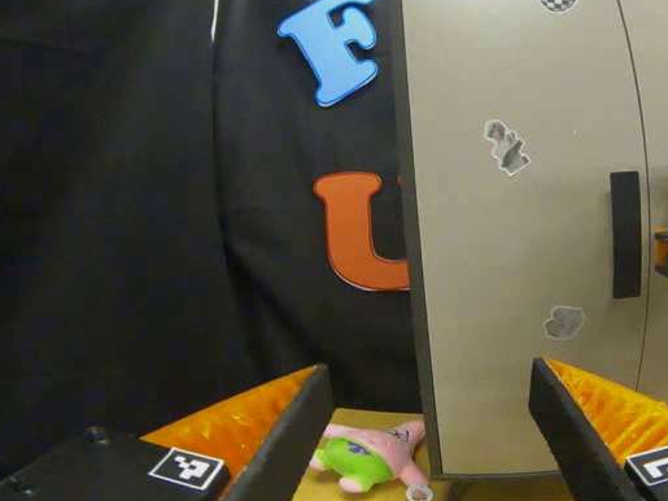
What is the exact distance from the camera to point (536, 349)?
43.2cm

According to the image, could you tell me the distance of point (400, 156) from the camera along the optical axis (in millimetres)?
433

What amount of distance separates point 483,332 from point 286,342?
29.48 inches

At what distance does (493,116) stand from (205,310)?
0.832 meters

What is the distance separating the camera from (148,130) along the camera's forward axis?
2.786 feet

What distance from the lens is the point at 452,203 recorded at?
0.427m

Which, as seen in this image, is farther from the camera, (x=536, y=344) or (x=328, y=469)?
(x=328, y=469)

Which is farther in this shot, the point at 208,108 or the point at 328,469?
the point at 208,108

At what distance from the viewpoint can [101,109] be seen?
2.456ft

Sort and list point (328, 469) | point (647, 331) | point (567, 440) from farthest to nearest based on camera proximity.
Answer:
point (328, 469) → point (647, 331) → point (567, 440)

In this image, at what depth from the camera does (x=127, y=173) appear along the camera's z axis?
0.821 m

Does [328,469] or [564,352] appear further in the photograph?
[328,469]

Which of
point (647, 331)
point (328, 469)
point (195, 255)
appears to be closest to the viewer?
point (647, 331)

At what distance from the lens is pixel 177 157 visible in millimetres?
919

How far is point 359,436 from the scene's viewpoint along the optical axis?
677 millimetres

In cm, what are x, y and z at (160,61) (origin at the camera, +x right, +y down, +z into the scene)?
(-44.7, -47.8, 84.4)

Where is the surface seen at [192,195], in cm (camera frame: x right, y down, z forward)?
(-34.7, -13.7, 96.1)

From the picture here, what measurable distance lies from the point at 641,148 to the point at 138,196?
913 millimetres

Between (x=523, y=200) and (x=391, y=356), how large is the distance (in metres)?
0.755

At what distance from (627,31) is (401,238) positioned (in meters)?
0.727

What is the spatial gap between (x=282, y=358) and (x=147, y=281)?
44.9 centimetres

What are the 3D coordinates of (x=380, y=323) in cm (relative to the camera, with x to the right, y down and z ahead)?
(11.2, 21.3, 104.1)

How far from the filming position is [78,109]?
2.315ft
